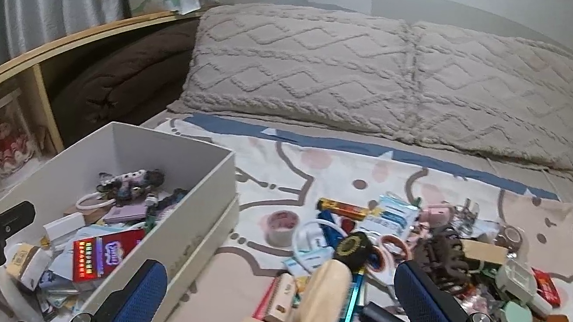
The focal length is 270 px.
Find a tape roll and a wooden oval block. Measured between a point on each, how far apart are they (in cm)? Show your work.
Tape roll: at (283, 222), depth ≈ 36.2 cm
Wooden oval block: at (322, 303), depth ≈ 24.6 cm
Offset in the image plane ≈ 7.5 cm
Depth offset = 36.2 - 24.6 = 11.6 cm
Total distance = √(offset in the image plane² + depth offset²) = √(7.5² + 11.6²) = 13.8 cm
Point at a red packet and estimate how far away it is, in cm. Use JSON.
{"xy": [96, 255], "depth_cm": 22.3}
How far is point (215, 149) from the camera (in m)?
0.344
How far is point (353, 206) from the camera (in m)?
0.391
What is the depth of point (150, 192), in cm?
39.1
